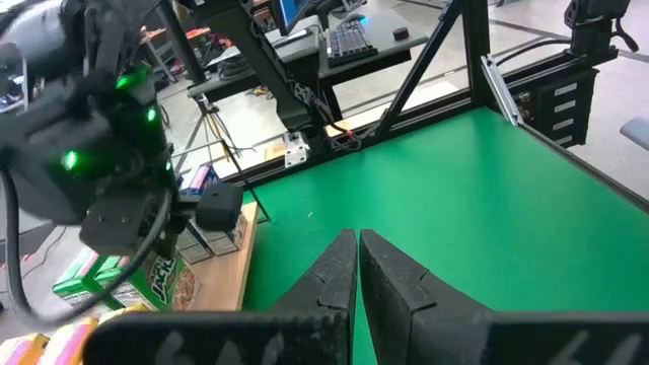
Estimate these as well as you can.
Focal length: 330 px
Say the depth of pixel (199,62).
107 centimetres
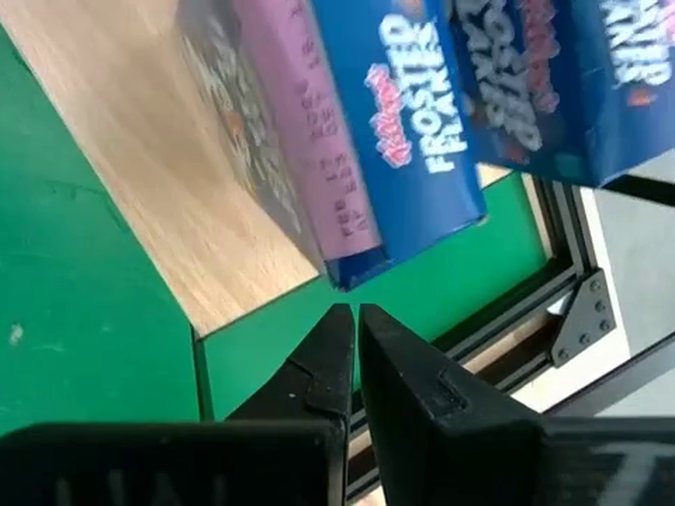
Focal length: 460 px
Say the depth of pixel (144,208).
20 centimetres
